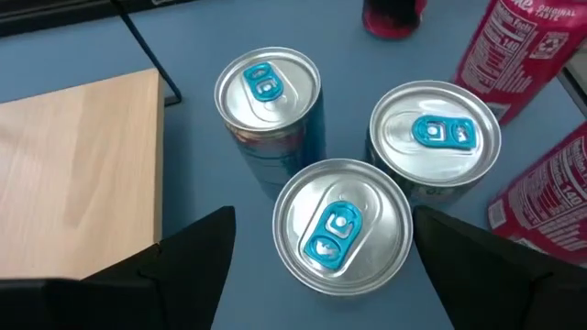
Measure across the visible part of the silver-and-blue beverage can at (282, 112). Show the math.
Real size ≈ 4.9 cm
Edges: (234, 140), (321, 91)
Apparent size = √((321 - 234)² + (140 - 91)²) = 100 px
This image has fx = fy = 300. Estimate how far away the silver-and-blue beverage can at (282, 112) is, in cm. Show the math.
Depth = focal length · real size / apparent size = 300 · 4.9 / 100 = 14.7 cm
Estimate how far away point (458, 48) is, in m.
0.311
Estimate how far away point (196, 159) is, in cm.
28.3
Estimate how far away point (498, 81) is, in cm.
21.4
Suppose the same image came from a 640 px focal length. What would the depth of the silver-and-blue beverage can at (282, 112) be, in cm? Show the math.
Depth = focal length · real size / apparent size = 640 · 4.9 / 100 = 31.4 cm
